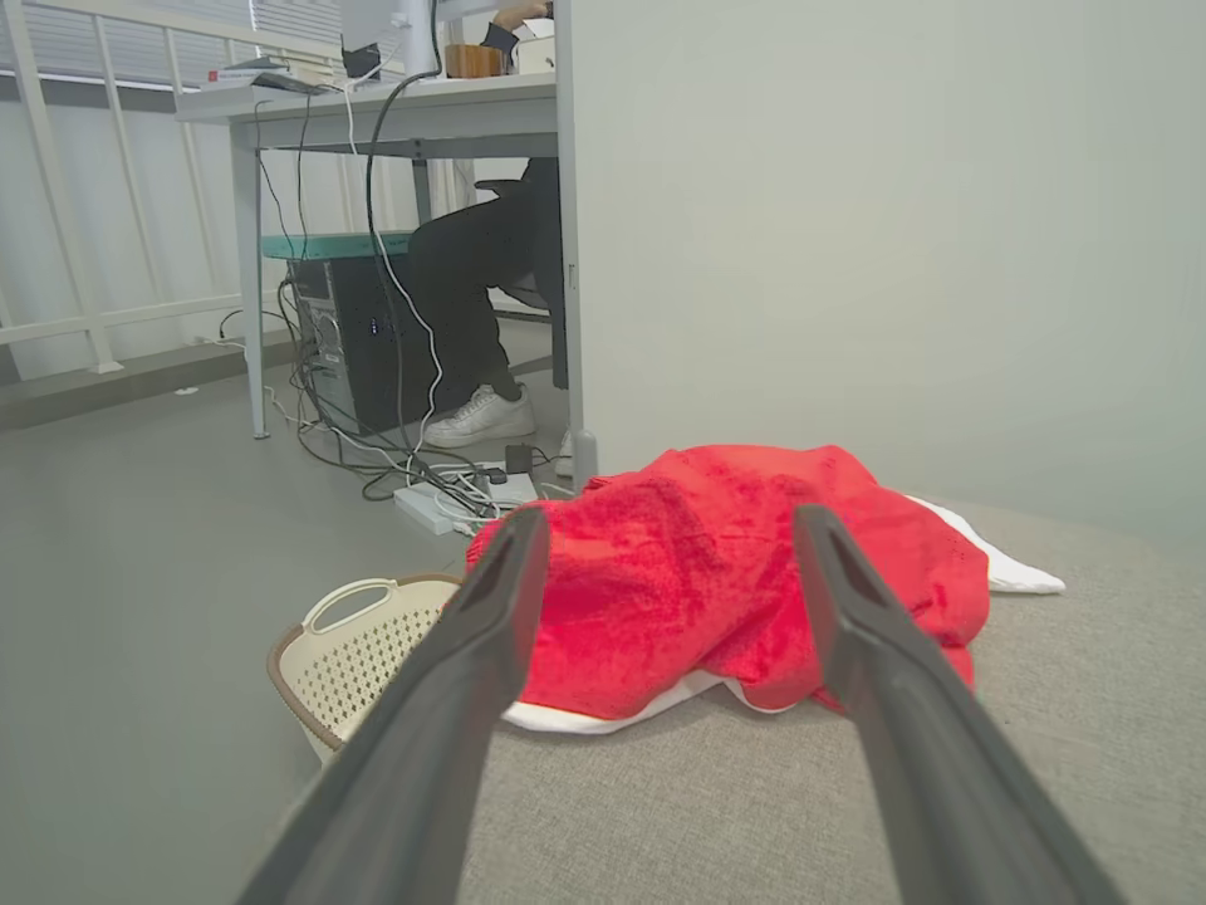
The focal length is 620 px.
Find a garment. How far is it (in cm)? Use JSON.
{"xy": [675, 605], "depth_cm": 29.1}
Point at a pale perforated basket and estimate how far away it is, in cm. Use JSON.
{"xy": [334, 664], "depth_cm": 70.4}
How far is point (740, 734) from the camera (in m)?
0.28
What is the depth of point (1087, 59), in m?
0.59
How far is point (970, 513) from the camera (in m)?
0.49
